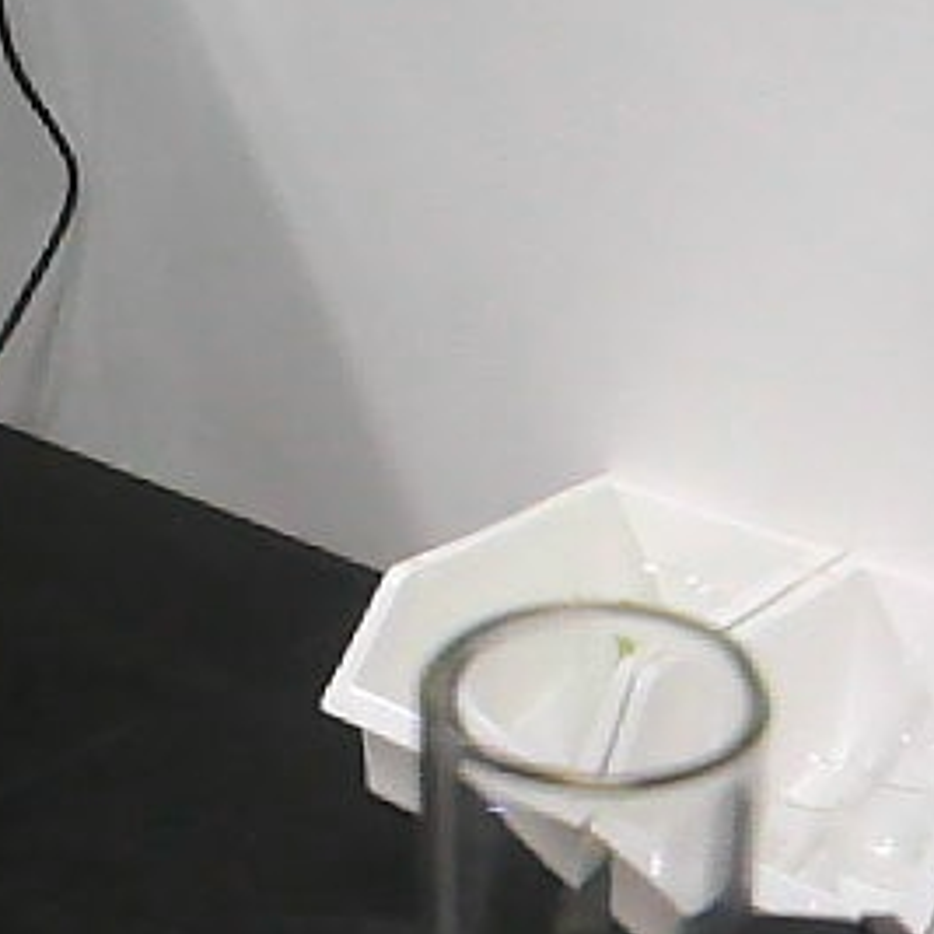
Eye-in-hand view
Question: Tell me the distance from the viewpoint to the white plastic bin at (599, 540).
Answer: around 0.983 m

